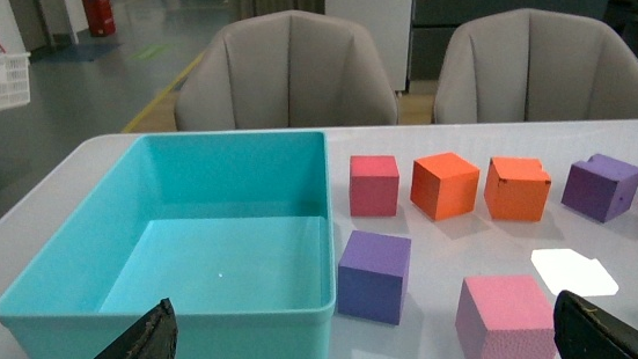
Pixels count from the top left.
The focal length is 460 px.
the purple cube at <375, 261> lateral side vs the fingertips:
Right
fingertip approach offset of the purple cube at <375, 261>:
0.253 m
